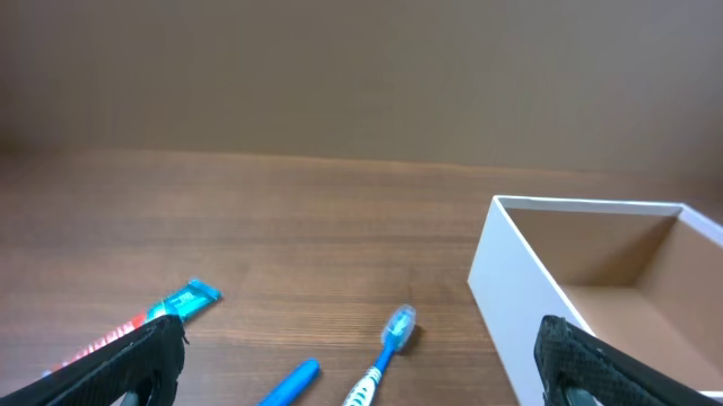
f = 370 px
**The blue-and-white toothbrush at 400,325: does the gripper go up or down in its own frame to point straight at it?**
down

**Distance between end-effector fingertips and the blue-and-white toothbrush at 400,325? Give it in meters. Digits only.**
0.211

